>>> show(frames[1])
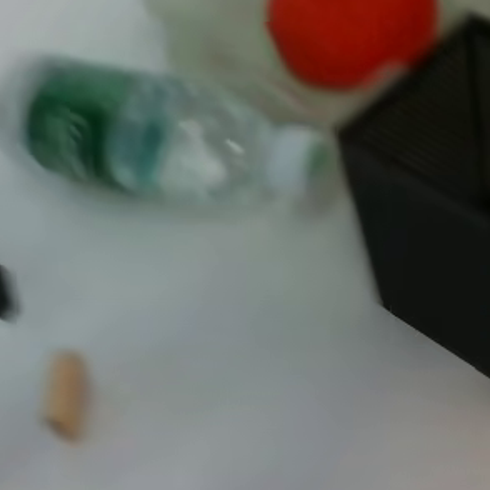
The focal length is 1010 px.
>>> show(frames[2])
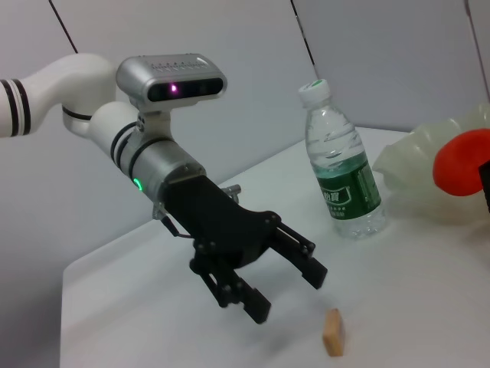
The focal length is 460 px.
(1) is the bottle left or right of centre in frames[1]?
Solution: Left
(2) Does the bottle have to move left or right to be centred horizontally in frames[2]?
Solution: Left
